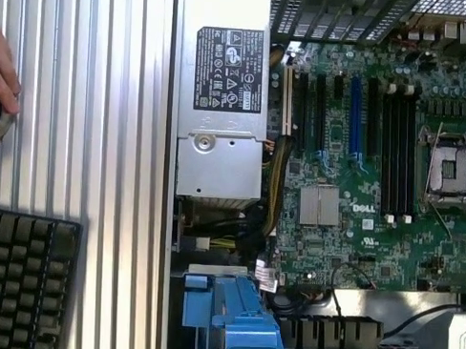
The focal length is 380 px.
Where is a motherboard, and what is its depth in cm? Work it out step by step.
Pixel: (405, 176)
Opposite edges: (396, 43), (396, 290)
Size in pixels = 290 - 43 = 247 px
Physical size ~ 28.7 cm
Depth = focal length * physical size / size in pixels = 380 * 28.7 / 247 = 44.2 cm
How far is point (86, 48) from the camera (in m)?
0.443
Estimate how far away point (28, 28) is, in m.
0.440
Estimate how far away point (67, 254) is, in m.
0.408
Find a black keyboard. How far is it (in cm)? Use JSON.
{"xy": [10, 284], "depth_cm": 39.3}
